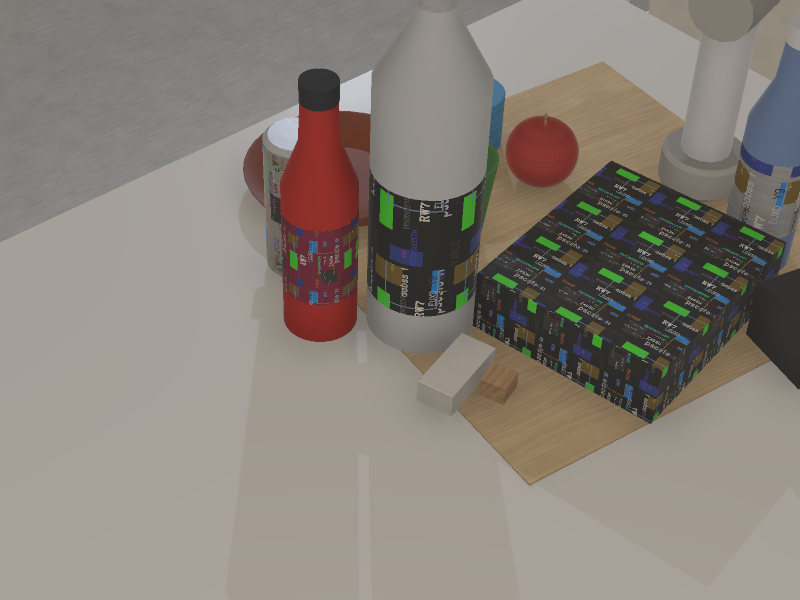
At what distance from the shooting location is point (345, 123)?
1.410m

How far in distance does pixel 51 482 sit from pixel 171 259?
25.8 cm

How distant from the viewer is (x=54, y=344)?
1201mm

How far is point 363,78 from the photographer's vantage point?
149.4 centimetres

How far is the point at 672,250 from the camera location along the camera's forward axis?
3.998 ft

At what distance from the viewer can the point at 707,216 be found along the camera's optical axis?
4.110 ft

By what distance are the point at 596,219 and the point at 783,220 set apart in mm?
156

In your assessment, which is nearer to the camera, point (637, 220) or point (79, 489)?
point (79, 489)

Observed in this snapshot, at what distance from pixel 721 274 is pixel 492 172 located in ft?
0.668

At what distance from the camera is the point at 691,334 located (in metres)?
1.145

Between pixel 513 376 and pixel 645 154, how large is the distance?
0.346 m

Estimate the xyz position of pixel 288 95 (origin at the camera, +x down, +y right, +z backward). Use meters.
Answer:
(-0.379, -0.207, -2.797)

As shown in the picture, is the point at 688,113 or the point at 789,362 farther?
the point at 688,113

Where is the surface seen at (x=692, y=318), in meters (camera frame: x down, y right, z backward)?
(0.014, 0.225, -1.159)

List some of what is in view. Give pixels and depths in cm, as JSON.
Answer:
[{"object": "box", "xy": [455, 374], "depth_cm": 115.6}]

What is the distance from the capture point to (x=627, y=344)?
1.135 metres

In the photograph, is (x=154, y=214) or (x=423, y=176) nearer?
(x=423, y=176)

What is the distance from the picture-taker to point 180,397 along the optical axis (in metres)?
1.162
